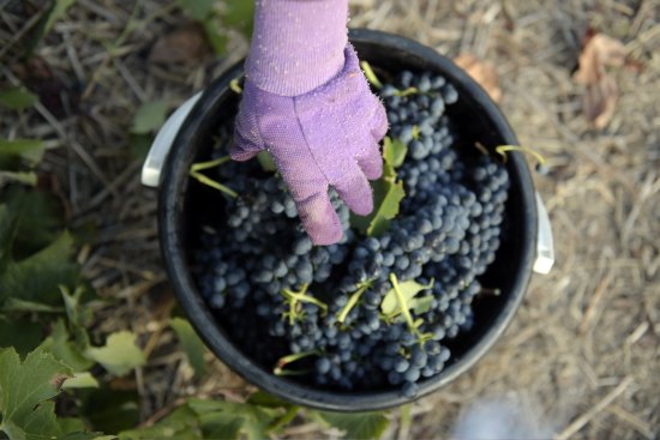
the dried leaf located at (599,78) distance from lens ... 4.4 ft.
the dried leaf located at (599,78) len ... 0.3 ft.
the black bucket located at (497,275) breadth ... 1.0 ft.
